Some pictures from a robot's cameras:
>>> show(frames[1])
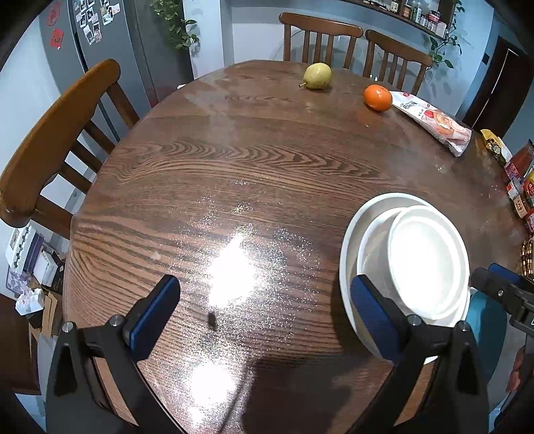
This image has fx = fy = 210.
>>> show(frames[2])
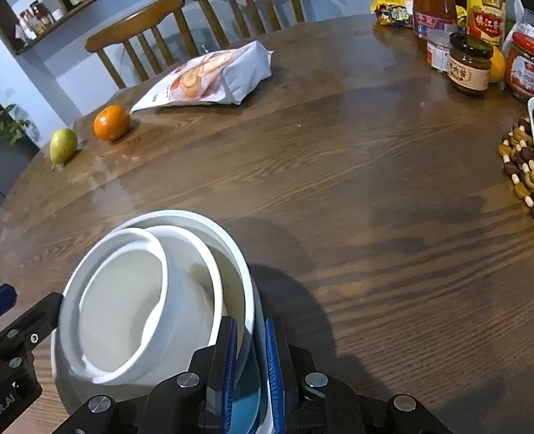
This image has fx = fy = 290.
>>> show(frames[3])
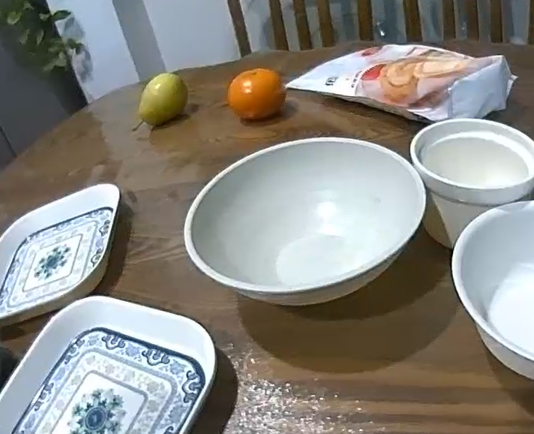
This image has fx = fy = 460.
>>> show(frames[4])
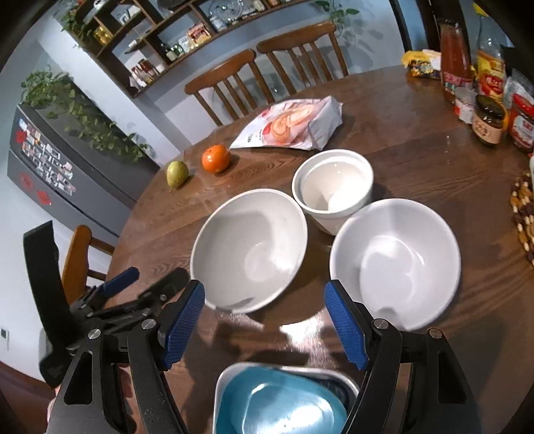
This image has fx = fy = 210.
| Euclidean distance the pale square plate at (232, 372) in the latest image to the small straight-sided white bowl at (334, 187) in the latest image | 232 mm |
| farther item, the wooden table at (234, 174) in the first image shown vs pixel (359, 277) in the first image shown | the wooden table at (234, 174) in the first image shown |
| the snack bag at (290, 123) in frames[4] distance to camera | 291 mm |
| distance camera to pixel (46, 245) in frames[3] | 414 mm |
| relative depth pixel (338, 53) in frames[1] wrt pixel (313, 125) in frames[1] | 596 mm |
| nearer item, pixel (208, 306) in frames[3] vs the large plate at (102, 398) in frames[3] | the large plate at (102, 398) in frames[3] |
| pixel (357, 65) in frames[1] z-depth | 933 mm |
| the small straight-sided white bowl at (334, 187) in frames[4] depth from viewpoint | 228 mm |
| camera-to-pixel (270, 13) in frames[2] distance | 985 mm |
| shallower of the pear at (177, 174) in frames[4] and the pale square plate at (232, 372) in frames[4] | the pale square plate |
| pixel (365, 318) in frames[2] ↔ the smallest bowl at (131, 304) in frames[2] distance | 151 mm |
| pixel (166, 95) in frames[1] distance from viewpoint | 944 mm |
